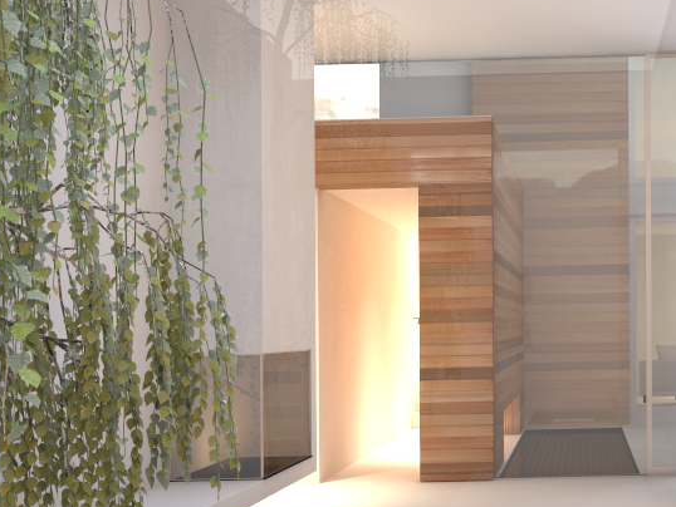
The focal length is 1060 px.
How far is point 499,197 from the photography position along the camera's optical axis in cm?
389

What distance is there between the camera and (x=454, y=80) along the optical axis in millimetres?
3955

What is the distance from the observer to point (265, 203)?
408 cm

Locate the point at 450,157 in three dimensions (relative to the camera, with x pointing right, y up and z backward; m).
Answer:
(0.41, 0.36, -3.94)

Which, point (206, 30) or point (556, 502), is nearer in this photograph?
point (556, 502)

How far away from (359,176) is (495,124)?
1.75 ft

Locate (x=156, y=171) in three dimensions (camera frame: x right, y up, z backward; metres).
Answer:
(-0.66, 0.30, -4.18)

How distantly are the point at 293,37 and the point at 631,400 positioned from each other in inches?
72.9

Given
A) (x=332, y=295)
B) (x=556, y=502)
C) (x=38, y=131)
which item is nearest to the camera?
(x=38, y=131)

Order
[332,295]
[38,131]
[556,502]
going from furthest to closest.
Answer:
[332,295]
[556,502]
[38,131]

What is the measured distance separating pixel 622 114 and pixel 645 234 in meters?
0.45

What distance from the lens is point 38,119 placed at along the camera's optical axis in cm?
190

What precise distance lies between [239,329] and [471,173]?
40.4 inches

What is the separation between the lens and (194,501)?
13.3 ft

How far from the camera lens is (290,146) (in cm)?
408

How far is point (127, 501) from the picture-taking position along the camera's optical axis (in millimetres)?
2038

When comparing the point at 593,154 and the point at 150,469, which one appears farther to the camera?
the point at 593,154

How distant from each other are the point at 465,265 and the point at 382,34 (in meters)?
0.91

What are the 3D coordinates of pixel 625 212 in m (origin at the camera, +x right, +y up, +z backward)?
(1.03, 0.16, -3.78)

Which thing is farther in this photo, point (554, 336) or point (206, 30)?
point (206, 30)

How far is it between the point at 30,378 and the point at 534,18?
2.84 metres

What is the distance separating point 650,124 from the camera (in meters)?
3.78

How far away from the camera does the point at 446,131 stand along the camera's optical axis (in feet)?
12.9
